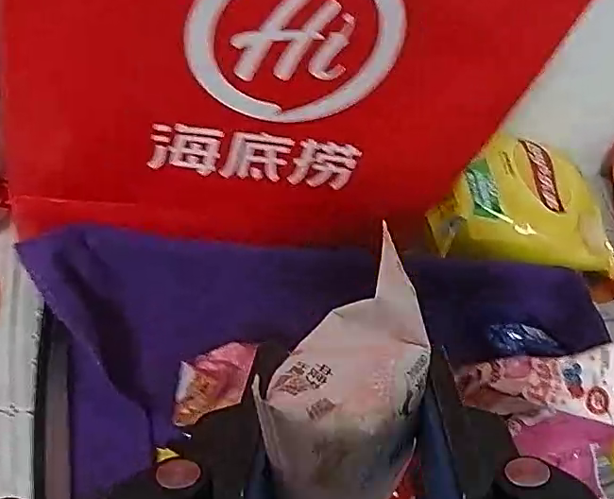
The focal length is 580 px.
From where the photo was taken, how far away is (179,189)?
10.58 inches

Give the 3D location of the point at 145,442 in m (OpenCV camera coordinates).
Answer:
(-0.073, 0.087, 0.246)

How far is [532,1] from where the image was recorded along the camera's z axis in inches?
8.10

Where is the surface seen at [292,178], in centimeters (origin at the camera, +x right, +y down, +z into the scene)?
(-0.7, -3.4, 27.4)

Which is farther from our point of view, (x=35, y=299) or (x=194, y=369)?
(x=35, y=299)

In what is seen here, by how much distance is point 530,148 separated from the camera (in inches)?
16.50

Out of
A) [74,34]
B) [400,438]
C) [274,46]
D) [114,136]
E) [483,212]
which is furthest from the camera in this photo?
[483,212]

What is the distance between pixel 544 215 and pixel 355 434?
0.343 meters

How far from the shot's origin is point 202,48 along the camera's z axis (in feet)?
0.682

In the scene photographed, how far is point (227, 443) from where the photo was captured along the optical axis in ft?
0.290

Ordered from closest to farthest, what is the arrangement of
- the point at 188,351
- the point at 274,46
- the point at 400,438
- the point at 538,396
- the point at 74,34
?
the point at 400,438 < the point at 74,34 < the point at 274,46 < the point at 538,396 < the point at 188,351

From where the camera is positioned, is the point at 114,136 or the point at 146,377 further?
the point at 146,377

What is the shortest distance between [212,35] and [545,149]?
320 mm

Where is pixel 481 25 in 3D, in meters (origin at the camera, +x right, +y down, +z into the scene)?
(0.070, -0.091, 0.215)

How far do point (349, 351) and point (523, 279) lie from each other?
0.282 metres

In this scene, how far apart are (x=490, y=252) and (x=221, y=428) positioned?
1.010 feet

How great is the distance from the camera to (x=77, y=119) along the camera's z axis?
0.222m

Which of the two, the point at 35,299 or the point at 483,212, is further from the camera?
the point at 483,212

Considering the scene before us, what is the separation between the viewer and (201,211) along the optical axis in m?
0.283

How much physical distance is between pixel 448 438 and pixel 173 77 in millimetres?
178

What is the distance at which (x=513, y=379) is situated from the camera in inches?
10.74

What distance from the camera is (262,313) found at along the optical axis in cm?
30.9

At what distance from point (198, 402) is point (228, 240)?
10.1cm
